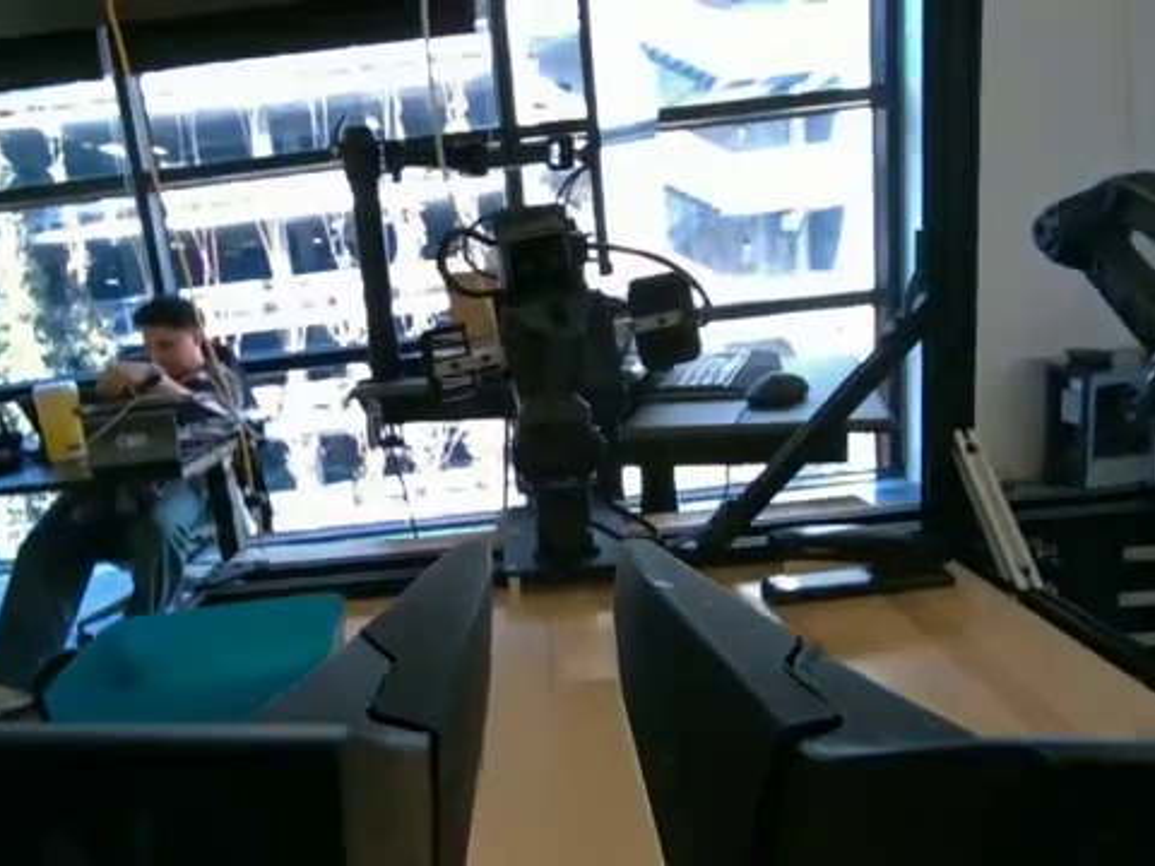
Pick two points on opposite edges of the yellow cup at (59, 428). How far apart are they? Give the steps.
Physical span ≈ 21.3 cm
Opposite edges: (54, 383), (64, 460)
Span in pixels = √((64 − 54)² + (460 − 383)²) = 78 px
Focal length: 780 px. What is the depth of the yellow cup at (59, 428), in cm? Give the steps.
Depth = focal length × physical span / span in pixels = 780 × 21.3 / 78 = 213.0 cm
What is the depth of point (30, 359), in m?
3.443
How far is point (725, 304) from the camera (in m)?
3.448
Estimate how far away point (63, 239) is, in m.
3.368
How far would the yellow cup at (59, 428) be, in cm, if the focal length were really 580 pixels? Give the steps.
Depth = focal length × physical span / span in pixels = 580 × 21.3 / 78 = 158.4 cm
